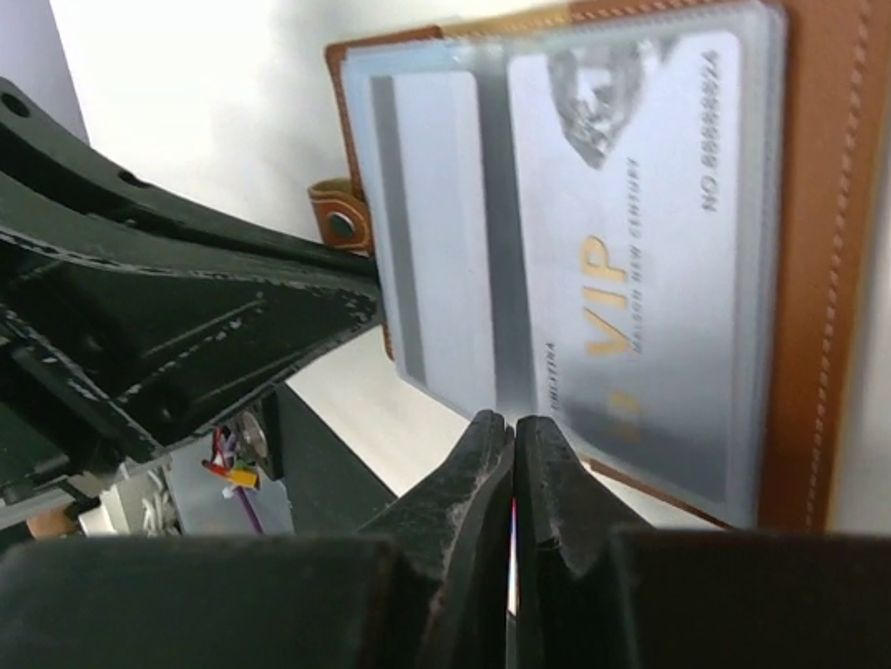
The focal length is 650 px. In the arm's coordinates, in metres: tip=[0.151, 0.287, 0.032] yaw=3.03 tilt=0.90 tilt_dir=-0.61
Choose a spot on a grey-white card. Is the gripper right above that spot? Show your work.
Grey-white card: pixel (437, 233)
Where the gripper would land: (562, 399)
Gap right in the image ≈ -0.044 m
Gap up in the image ≈ 0.032 m
Image right, in the arm's axes = (cos(yaw), sin(yaw)) = (cos(3.03), sin(3.03)) = (-0.994, 0.111)
Image up, in the arm's axes = (-sin(yaw), cos(yaw)) = (-0.111, -0.994)
Move = gap right · image right + gap up · image up = -0.044 · (-0.994, 0.111) + 0.032 · (-0.111, -0.994) = (0.040, -0.037) m
Target = tip + move = (0.151, 0.287) + (0.040, -0.037) = (0.191, 0.250) m
Length of the move = √(0.040² + (-0.037)²) = 0.054 m
Lined up (within 0.02 m)? 0.054 ≥ 0.02, so no
